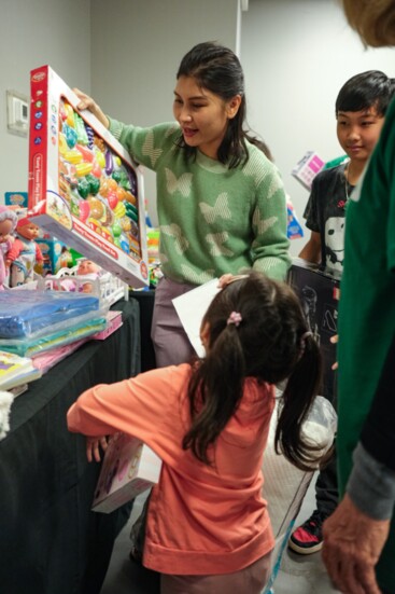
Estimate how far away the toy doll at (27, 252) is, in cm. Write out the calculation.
Edge pixels: (19, 219), (27, 282)
Actual span: about 17.4 cm
Span in the image = sqrt((27 - 19)^2 + (282 - 219)^2) = 64 px
Focal length: about 470 px
Distance from the camera = focal length * actual span / span in the image = 470 * 17.4 / 64 = 127.8 cm
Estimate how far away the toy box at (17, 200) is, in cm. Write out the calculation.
Edge pixels: (4, 199), (27, 199)
Actual span: about 7.3 cm
Span in the image = 27 - 4 = 23 px
Distance from the camera = focal length * actual span / span in the image = 470 * 7.3 / 23 = 149.2 cm
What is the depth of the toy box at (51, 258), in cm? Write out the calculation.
Edge pixels: (44, 237), (53, 274)
Actual span: about 11.9 cm
Span in the image = sqrt((53 - 44)^2 + (274 - 237)^2) = 38 px
Distance from the camera = focal length * actual span / span in the image = 470 * 11.9 / 38 = 147.2 cm
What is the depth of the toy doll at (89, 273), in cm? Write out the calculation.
Edge pixels: (87, 259), (87, 293)
Actual span: about 10.3 cm
Span in the image = 293 - 259 = 34 px
Distance from the camera = focal length * actual span / span in the image = 470 * 10.3 / 34 = 142.4 cm
